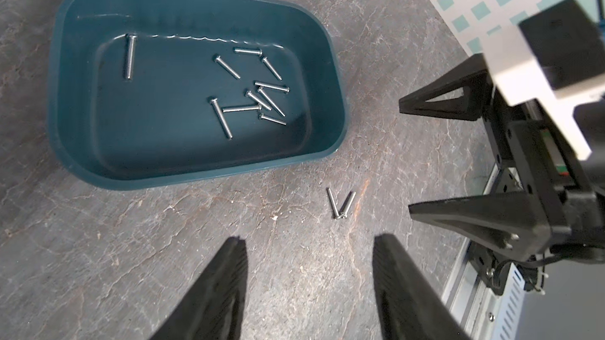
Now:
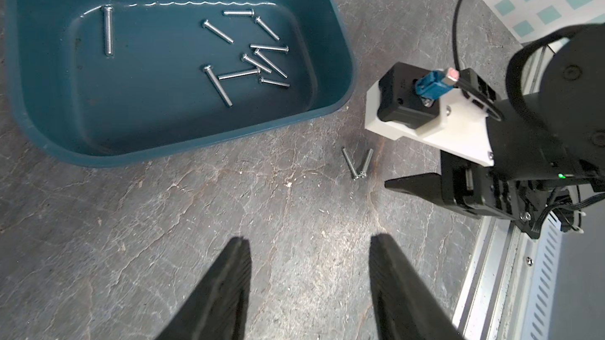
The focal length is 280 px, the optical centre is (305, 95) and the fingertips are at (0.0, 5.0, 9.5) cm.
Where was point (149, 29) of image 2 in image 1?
[167, 59]
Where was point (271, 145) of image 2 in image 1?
[263, 178]
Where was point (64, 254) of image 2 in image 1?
[62, 263]
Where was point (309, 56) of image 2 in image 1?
[307, 99]
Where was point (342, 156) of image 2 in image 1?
[327, 196]
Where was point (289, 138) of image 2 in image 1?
[280, 173]
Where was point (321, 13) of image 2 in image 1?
[322, 60]
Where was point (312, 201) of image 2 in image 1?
[295, 236]
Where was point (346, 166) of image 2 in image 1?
[329, 205]
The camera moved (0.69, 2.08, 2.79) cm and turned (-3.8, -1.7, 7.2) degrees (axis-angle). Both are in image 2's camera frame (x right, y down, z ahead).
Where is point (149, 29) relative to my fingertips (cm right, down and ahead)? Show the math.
In image 1: (167, 59)
Lens distortion: small, but non-square pixels can throw off triangulation
Depth by eye ≈ 25.8 cm
Right of the camera ≈ -14.4 cm
Down from the camera ≈ -5.6 cm
Offset = (right, down, depth) − fingertips = (-14.4, -5.6, 25.8) − (0.0, 5.0, 9.5) = (-14.4, -10.6, 16.3) cm
Between the fingers? no
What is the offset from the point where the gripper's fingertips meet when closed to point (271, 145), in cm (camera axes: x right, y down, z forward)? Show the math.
In image 1: (263, 178)
Lens distortion: small, but non-square pixels can throw off triangulation
Depth by eye ≈ 27.2 cm
Right of the camera ≈ -3.3 cm
Down from the camera ≈ 4.6 cm
Offset = (right, down, depth) − fingertips = (-3.3, 4.6, 27.2) − (0.0, 5.0, 9.5) = (-3.3, -0.4, 17.7) cm
Between the fingers? no
